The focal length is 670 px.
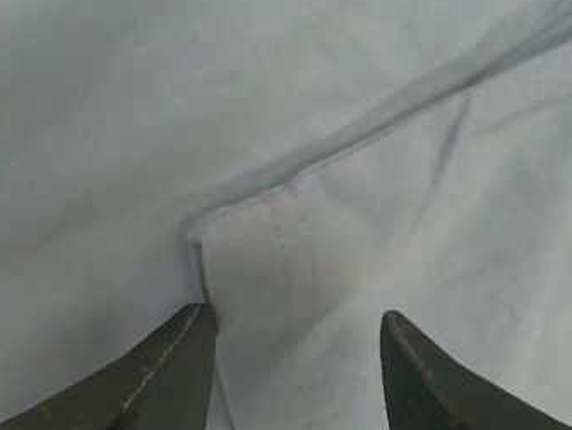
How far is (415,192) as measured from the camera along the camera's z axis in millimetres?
162

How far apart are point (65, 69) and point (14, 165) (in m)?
0.022

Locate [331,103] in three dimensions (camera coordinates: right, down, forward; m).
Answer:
(0.010, -0.025, 0.153)

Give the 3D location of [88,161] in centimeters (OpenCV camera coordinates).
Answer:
(-4.0, -1.1, 13.8)

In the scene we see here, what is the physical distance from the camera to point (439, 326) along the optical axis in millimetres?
185

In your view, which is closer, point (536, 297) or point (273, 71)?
point (273, 71)

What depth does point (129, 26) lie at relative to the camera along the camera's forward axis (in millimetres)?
132

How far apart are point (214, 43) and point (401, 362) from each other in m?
0.073

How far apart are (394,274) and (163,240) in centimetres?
6.1

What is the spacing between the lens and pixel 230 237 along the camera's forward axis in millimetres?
152

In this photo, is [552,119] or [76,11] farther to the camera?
[552,119]

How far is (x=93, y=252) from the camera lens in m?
0.148

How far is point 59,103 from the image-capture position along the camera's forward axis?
0.132 meters

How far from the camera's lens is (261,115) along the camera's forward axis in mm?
148

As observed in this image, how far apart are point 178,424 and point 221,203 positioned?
0.055 metres

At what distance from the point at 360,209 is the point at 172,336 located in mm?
58

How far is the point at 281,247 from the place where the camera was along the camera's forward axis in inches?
6.09

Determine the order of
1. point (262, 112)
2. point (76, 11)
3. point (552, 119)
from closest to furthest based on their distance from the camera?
point (76, 11)
point (262, 112)
point (552, 119)

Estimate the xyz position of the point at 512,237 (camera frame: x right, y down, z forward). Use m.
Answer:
(0.062, 0.006, 0.182)

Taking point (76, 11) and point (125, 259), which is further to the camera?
point (125, 259)

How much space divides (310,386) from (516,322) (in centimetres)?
6.3

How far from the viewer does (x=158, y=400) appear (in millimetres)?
99

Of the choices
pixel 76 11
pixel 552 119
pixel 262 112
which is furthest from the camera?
pixel 552 119
